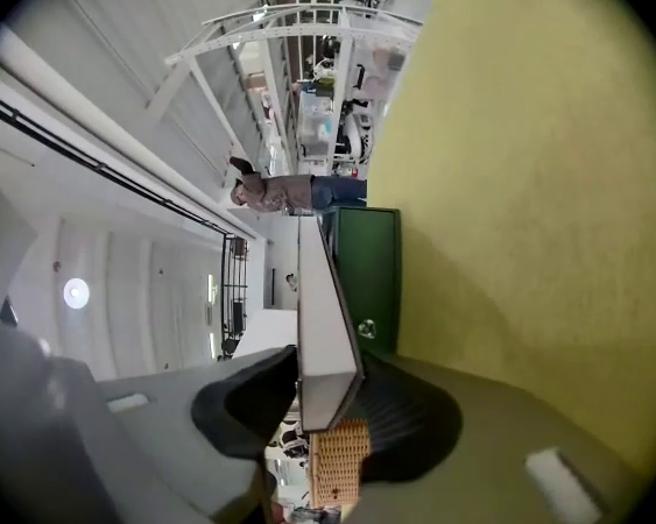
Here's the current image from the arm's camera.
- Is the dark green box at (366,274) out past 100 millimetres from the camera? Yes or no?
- Yes.
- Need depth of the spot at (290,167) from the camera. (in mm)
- 1757 millimetres.
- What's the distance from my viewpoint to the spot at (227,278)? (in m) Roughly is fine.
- 4.87 metres.
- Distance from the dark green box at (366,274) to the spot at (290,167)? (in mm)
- 1951 millimetres.
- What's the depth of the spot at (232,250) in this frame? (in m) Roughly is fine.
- 4.95 metres.
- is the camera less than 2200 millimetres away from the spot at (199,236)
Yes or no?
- No.
